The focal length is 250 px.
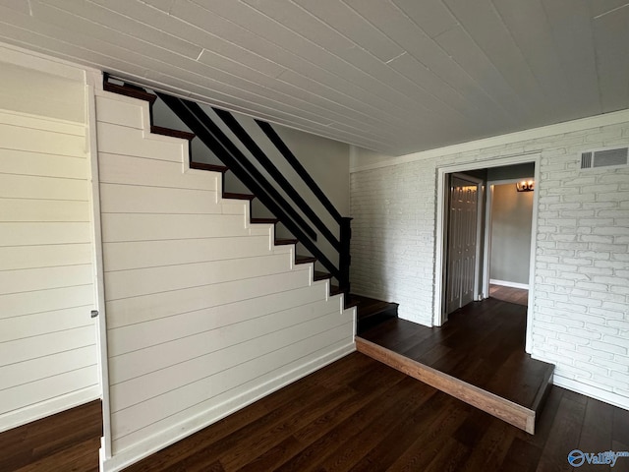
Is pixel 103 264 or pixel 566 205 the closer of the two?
pixel 103 264

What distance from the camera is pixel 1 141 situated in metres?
1.86

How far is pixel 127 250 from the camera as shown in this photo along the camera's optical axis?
1596 millimetres

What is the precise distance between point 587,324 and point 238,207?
3.27 meters

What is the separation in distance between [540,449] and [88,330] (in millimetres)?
3654

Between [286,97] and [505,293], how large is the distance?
18.6 feet

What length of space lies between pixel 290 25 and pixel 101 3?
0.76m

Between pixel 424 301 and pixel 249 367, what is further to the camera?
pixel 424 301

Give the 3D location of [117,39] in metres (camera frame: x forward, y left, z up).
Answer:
(1.24, 0.96, 0.96)

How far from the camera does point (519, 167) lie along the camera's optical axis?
4.25 metres

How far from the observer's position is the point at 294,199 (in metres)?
2.62

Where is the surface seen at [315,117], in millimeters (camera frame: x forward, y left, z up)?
(2262, -13, 1057)

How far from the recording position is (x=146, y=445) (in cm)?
170

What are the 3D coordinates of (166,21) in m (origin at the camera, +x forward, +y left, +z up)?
(1.12, 0.66, 0.95)

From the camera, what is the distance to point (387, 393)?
235 cm

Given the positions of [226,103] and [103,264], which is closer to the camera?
[103,264]

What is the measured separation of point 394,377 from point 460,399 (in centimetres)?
59

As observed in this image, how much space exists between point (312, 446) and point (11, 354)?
7.76ft

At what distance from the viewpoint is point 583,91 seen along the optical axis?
5.88 feet

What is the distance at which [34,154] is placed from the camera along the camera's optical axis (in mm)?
1979

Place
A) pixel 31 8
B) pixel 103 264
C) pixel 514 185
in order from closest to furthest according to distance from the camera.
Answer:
pixel 31 8 < pixel 103 264 < pixel 514 185

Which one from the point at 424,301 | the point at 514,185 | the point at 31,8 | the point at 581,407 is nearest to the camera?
the point at 31,8

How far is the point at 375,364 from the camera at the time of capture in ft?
9.25
